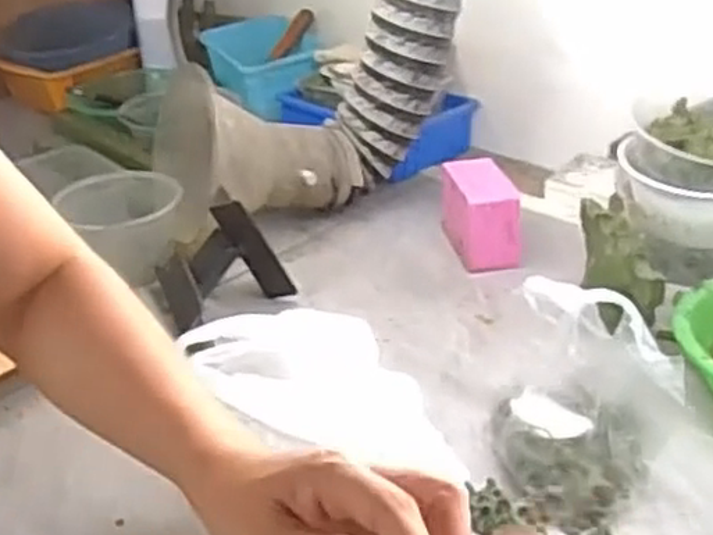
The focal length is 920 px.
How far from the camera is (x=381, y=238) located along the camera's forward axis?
43.00 inches

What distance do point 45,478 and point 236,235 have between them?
290 mm

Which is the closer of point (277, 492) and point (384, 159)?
point (277, 492)

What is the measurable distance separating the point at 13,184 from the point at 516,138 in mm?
908

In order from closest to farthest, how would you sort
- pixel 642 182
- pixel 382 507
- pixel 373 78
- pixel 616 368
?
pixel 382 507
pixel 616 368
pixel 642 182
pixel 373 78

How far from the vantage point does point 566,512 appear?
69.7cm

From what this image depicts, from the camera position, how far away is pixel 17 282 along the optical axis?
51.3 centimetres

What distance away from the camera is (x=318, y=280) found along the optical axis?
100.6 centimetres

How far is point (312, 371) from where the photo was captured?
0.717 meters

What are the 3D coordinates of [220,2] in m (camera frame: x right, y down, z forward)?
(-0.239, -0.467, 1.571)

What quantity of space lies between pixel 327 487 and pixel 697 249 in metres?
0.691

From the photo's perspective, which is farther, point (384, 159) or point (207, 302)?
point (384, 159)

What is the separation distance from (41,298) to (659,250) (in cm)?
66.4

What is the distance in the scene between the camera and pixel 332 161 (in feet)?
3.561

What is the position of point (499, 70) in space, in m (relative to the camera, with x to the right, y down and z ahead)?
(0.201, -0.278, 1.283)

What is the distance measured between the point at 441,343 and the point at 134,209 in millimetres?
447

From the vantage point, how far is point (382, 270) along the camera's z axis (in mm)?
1030

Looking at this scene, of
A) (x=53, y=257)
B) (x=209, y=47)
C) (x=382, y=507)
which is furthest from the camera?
(x=209, y=47)

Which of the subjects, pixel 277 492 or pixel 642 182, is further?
pixel 642 182

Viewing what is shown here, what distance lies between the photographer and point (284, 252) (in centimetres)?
106.3

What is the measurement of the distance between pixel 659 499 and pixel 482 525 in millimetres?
144

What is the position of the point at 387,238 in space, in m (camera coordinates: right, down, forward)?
(0.036, -0.036, 1.095)

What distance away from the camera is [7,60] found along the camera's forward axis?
149.8 centimetres
